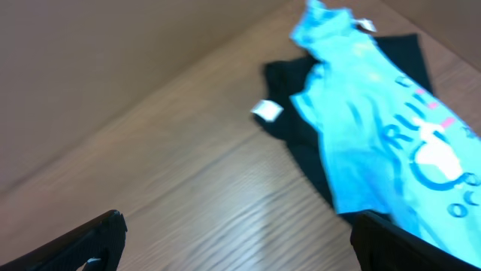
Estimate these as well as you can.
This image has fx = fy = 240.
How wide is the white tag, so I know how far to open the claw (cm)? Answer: ~3.5 cm.
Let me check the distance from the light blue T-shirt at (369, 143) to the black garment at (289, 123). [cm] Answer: ~10.3 cm.
